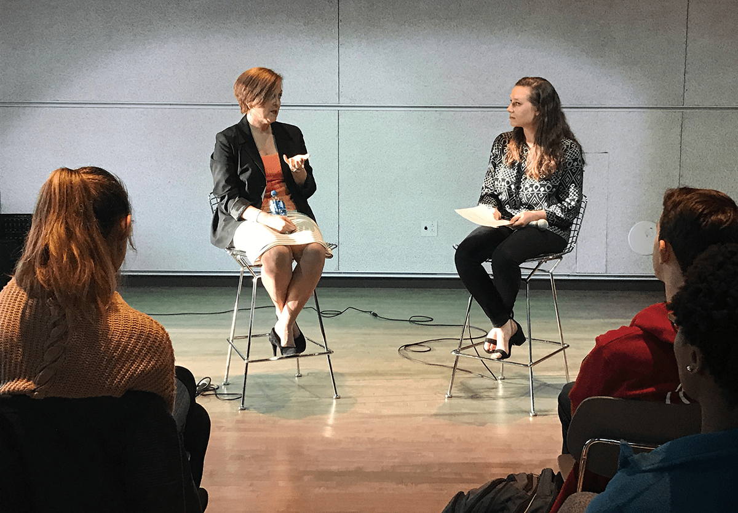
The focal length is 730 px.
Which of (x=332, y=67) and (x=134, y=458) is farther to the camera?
(x=332, y=67)

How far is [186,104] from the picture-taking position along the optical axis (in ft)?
18.7

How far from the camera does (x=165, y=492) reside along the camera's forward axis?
129 cm

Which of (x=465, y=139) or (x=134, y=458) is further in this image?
(x=465, y=139)

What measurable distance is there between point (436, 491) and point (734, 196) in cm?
440

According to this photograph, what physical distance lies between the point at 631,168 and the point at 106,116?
4087 millimetres

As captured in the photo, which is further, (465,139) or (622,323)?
(465,139)

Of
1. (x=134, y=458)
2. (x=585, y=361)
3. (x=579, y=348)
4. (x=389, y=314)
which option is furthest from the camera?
(x=389, y=314)

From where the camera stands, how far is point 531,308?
17.3ft

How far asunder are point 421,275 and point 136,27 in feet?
9.63

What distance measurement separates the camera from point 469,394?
11.0 feet

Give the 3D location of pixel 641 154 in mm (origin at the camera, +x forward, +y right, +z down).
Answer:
(5629, 2089, -784)

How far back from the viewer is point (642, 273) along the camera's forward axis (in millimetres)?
5766

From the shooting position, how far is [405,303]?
5406 mm

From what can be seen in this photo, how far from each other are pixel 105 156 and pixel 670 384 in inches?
200

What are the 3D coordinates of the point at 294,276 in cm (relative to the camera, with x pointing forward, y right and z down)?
(329, -34, 9)

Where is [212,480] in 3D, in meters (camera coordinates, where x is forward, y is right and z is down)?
(2.43, -0.52, 0.74)

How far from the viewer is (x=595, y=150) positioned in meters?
5.67

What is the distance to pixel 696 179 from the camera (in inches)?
223

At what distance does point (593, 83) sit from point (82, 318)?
5.06 meters

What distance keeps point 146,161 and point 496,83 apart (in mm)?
2796

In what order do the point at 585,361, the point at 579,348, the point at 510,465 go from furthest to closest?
1. the point at 579,348
2. the point at 510,465
3. the point at 585,361

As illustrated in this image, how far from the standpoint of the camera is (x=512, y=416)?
305 cm
